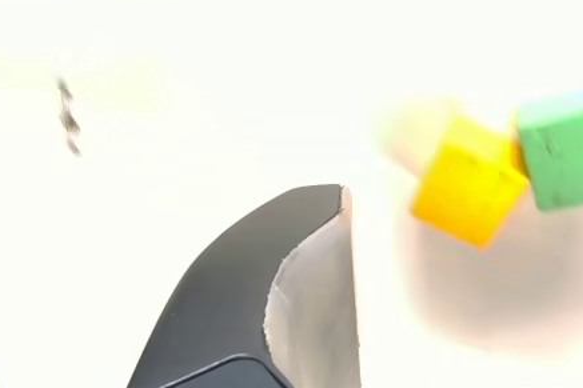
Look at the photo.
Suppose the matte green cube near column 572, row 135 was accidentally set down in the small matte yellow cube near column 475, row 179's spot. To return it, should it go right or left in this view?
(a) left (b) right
b

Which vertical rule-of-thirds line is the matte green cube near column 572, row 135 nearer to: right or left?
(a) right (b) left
a

